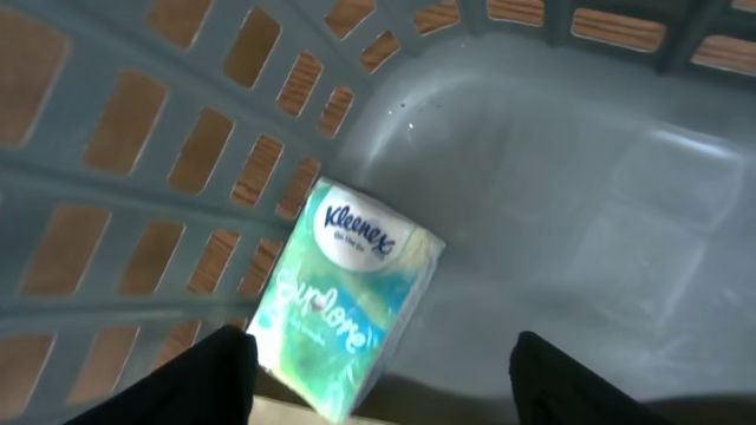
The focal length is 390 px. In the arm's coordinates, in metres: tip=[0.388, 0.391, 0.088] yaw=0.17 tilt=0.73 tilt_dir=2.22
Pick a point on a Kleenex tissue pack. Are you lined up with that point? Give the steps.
Kleenex tissue pack: at (349, 294)
Where the gripper would land if it went straight down: (435, 325)
Gap right in the image ≈ -0.024 m
Gap up in the image ≈ 0.012 m
Image right, in the arm's axes = (cos(yaw), sin(yaw)) = (cos(0.17), sin(0.17)) = (0.986, 0.169)
Image up, in the arm's axes = (-sin(yaw), cos(yaw)) = (-0.169, 0.986)
Move = gap right × image right + gap up × image up = -0.024 × (0.986, 0.169) + 0.012 × (-0.169, 0.986) = (-0.026, 0.008) m
Goal = tip + move = (0.388, 0.391) + (-0.026, 0.008) = (0.362, 0.399) m
Length of the move = √((-0.026)² + 0.008²) = 0.027 m
Lined up (within 0.02 m)? 0.027 ≥ 0.02, so no
